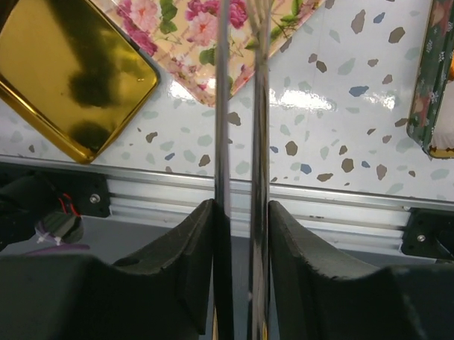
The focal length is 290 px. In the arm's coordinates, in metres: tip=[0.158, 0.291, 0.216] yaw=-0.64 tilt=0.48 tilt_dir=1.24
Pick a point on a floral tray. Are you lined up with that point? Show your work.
Floral tray: pixel (173, 27)
Going straight down, the gripper lands at: (271, 115)
Offset right in the picture ≈ -0.105 m
Offset up in the picture ≈ 0.093 m
Picture right, in the arm's axes = (cos(yaw), sin(yaw)) = (cos(-0.64), sin(-0.64)) = (0.802, -0.597)
Picture up, in the arm's axes = (-sin(yaw), cos(yaw)) = (0.597, 0.802)
Move = offset right × picture right + offset up × picture up = -0.105 × (0.802, -0.597) + 0.093 × (0.597, 0.802) = (-0.029, 0.137) m
Target = tip + move = (0.158, 0.291) + (-0.029, 0.137) = (0.129, 0.428) m
Length of the move = √((-0.029)² + 0.137²) = 0.140 m
Lined up (within 0.02 m)? 0.140 ≥ 0.02, so no
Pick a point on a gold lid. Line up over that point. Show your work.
Gold lid: pixel (75, 79)
Going straight down, the gripper lands at: (271, 115)
Offset right in the picture ≈ -0.235 m
Offset up in the picture ≈ 0.038 m
Picture right, in the arm's axes = (cos(yaw), sin(yaw)) = (cos(-0.64), sin(-0.64)) = (0.802, -0.597)
Picture up, in the arm's axes = (-sin(yaw), cos(yaw)) = (0.597, 0.802)
Move = offset right × picture right + offset up × picture up = -0.235 × (0.802, -0.597) + 0.038 × (0.597, 0.802) = (-0.166, 0.171) m
Target = tip + move = (0.158, 0.291) + (-0.166, 0.171) = (-0.008, 0.462) m
Length of the move = √((-0.166)² + 0.171²) = 0.238 m
Already lined up (within 0.02 m)? 0.238 ≥ 0.02, so no
